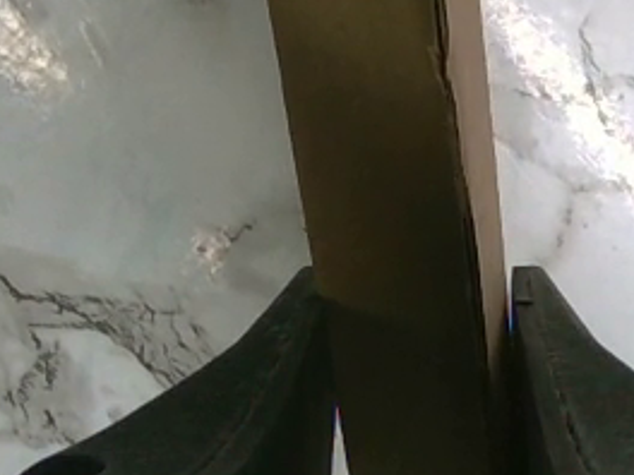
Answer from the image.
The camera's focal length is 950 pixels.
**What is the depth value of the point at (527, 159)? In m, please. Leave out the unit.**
0.213

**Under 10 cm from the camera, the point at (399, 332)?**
no

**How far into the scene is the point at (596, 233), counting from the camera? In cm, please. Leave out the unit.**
21.8

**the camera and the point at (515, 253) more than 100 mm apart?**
yes

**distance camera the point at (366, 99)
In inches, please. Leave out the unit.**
4.6

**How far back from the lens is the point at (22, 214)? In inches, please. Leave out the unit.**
8.5

